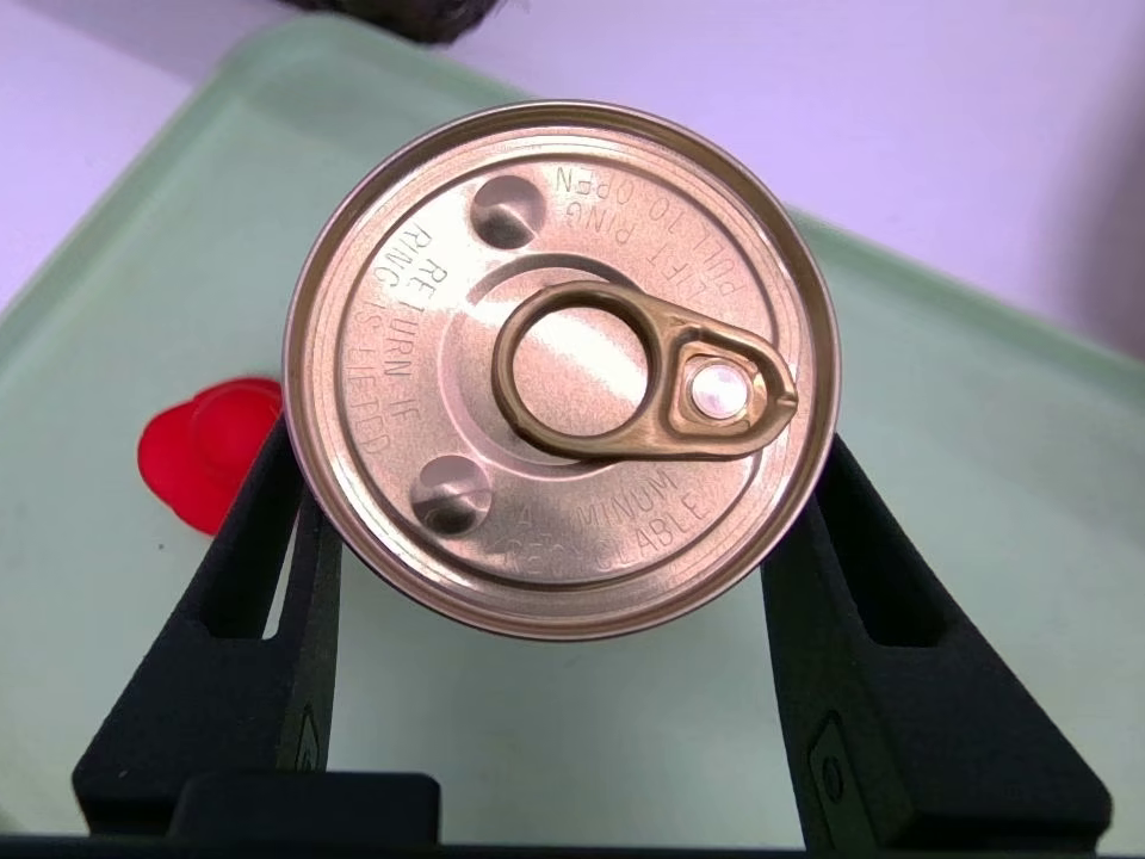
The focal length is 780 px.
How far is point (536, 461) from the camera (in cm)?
9.4
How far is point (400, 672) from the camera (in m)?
0.21
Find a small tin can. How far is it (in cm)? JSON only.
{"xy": [564, 329], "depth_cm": 9.6}
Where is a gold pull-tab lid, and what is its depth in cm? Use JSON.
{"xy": [723, 397], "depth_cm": 9.3}
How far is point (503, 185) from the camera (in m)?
0.10
